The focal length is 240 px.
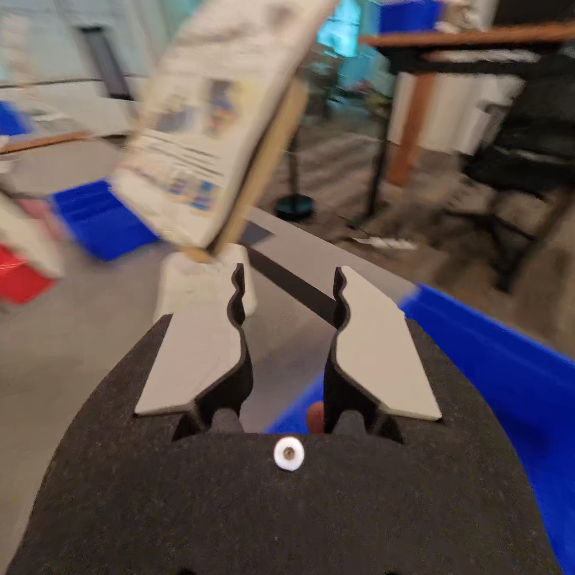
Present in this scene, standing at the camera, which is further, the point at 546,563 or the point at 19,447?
the point at 19,447

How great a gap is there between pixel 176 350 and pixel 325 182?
2.849m

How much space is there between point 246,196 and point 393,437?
0.790 feet

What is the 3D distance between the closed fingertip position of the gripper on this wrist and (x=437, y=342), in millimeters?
295

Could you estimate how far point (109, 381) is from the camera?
0.066m

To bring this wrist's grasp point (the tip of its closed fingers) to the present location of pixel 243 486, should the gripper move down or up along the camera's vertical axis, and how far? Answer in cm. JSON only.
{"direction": "down", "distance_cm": 4.7}

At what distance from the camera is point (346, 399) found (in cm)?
7.0

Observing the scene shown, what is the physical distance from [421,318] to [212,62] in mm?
442

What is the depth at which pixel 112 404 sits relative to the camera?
61mm

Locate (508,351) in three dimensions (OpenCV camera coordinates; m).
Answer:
(0.250, 0.073, 0.273)

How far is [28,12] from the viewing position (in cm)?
309.4

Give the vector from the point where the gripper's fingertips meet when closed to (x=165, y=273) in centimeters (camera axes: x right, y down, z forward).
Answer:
(-25.5, -1.8, 35.9)

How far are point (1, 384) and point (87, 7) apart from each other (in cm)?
565.7

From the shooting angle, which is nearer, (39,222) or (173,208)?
(39,222)

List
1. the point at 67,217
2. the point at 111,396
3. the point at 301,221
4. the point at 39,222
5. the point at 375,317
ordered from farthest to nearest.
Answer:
the point at 301,221 → the point at 67,217 → the point at 39,222 → the point at 375,317 → the point at 111,396

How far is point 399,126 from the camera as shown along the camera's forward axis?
3411 millimetres

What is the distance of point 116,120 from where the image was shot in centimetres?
411.0

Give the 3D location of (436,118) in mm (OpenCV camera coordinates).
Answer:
(1902, -2157, 3073)

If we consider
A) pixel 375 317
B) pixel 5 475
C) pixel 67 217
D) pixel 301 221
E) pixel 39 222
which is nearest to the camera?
pixel 375 317

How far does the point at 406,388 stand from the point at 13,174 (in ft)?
5.588

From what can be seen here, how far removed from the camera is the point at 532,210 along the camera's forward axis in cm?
207.6

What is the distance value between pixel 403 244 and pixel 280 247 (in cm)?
127.7

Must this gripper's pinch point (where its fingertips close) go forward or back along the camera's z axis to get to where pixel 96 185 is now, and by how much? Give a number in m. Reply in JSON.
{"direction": "forward", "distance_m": 0.479}

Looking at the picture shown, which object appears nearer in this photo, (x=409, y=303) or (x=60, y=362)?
(x=409, y=303)

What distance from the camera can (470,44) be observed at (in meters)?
1.030

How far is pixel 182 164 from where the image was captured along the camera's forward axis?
321 millimetres

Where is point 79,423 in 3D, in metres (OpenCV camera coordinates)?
(-0.049, 0.032, 0.057)
